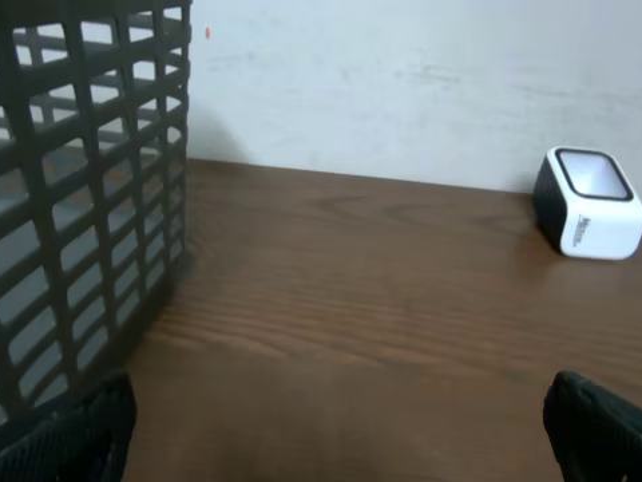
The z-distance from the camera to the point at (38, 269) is 18.9 cm.
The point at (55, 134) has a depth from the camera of 17.8 cm.
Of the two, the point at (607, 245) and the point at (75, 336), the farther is the point at (607, 245).
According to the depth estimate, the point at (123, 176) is 23.7 cm from the camera.
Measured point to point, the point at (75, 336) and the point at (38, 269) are 5.9 cm apart.
